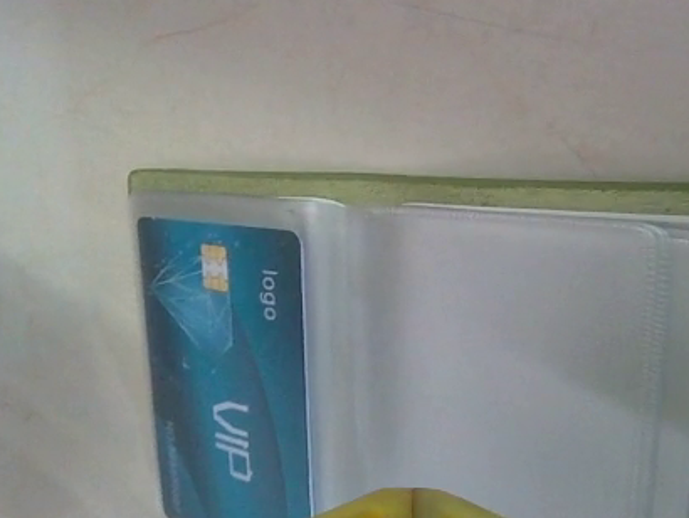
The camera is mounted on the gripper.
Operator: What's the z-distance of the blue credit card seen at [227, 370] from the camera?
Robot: 167 mm.
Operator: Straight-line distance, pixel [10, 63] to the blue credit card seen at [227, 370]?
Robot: 119 mm.
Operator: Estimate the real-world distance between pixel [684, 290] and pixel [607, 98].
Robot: 36 mm.
